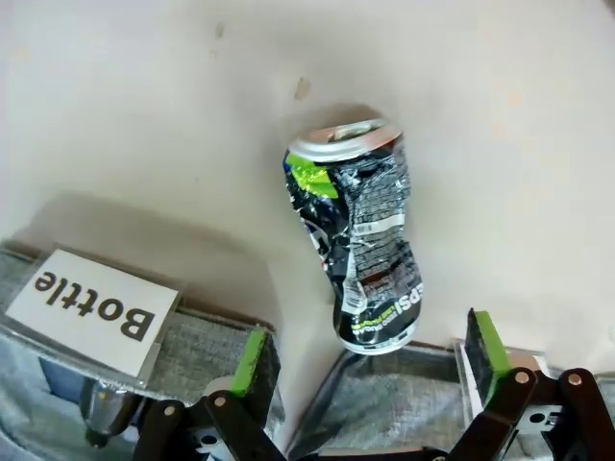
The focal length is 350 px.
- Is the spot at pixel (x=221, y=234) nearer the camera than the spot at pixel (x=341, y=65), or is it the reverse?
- the spot at pixel (x=341, y=65)
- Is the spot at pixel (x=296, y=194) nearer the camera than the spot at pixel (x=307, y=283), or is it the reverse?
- the spot at pixel (x=296, y=194)
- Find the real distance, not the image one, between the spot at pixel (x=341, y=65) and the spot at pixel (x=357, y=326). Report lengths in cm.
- 14.4 centimetres
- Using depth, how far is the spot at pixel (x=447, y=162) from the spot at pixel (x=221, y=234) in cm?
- 14.7 centimetres
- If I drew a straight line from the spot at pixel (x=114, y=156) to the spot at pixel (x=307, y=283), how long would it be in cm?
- 15.2 centimetres
